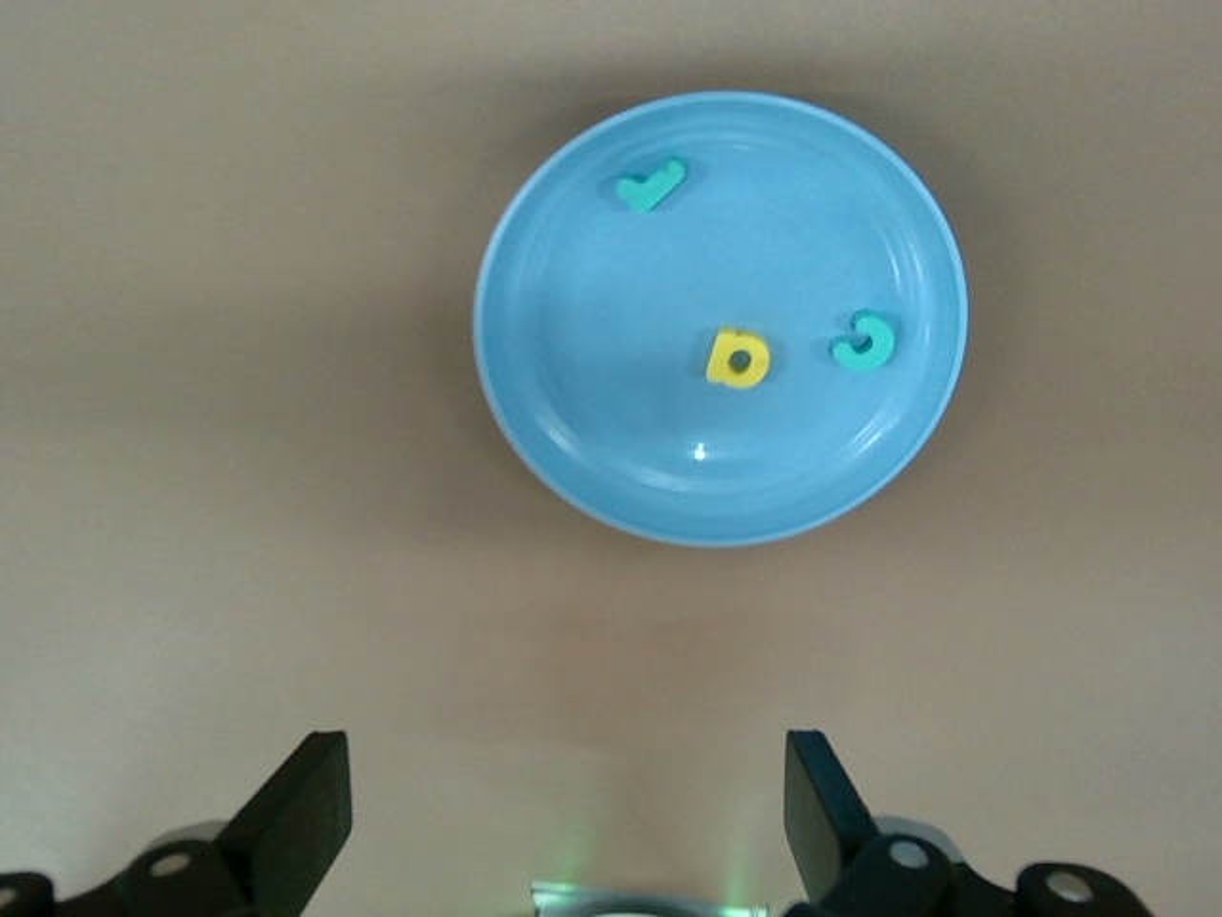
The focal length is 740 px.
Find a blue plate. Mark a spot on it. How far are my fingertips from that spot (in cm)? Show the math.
Where the fingertips would meet: at (570, 746), depth ≈ 16.4 cm
Blue plate: at (787, 228), depth ≈ 28.8 cm
Forward = object depth − fingertip depth = 28.8 − 16.4 = 12.4 cm
Right of the fingertips ≈ 7.7 cm
Down from the fingertips ≈ -15.5 cm
Distance = √(forward² + right² + down²) = √(12.4² + 7.7² + (-15.5)²) = 21.3 cm
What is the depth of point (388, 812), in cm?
54.8
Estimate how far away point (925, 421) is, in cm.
30.9
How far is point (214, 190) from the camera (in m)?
0.302
